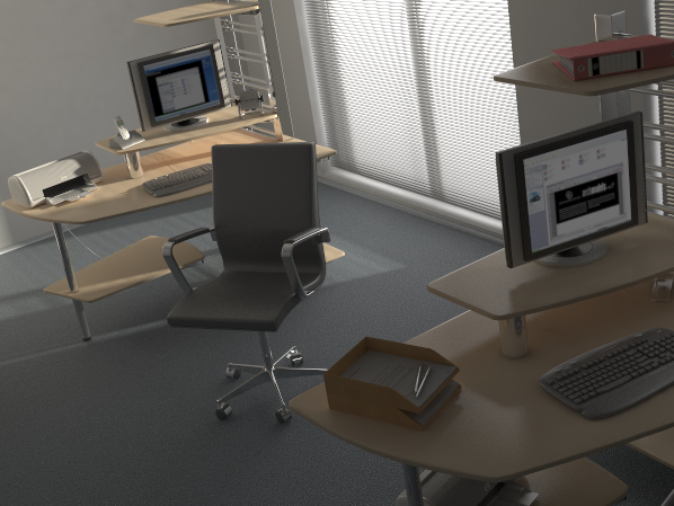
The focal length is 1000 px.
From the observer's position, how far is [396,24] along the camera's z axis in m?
5.92

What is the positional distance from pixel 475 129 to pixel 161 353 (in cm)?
207

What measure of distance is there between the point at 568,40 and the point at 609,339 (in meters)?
2.04

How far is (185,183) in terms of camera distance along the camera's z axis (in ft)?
16.1

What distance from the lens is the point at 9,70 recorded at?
20.7ft

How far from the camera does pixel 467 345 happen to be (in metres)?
3.09

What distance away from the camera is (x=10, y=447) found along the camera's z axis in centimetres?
436

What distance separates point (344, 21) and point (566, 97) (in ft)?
6.85

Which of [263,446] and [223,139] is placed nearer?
[263,446]

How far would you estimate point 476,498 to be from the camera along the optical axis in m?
2.99

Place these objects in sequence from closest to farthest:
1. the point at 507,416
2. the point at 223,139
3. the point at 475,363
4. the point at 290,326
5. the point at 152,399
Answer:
the point at 507,416, the point at 475,363, the point at 152,399, the point at 290,326, the point at 223,139

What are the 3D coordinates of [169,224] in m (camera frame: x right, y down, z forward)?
(-1.10, -0.19, 6.59)

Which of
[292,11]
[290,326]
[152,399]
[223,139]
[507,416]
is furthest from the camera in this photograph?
[292,11]

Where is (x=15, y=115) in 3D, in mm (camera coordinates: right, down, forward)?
(-2068, -884, 6401)

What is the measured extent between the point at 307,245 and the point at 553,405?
5.77ft

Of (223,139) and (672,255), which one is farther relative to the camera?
(223,139)

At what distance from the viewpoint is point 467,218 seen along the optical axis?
5791 millimetres

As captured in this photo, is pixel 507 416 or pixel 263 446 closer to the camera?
pixel 507 416

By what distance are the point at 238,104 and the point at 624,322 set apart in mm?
2847

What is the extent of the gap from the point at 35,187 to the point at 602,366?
3.16 metres

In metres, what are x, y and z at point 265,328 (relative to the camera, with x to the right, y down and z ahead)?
(-0.28, 0.29, 3.92)

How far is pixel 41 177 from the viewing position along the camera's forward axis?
4991 millimetres

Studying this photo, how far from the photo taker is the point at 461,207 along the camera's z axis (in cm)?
595
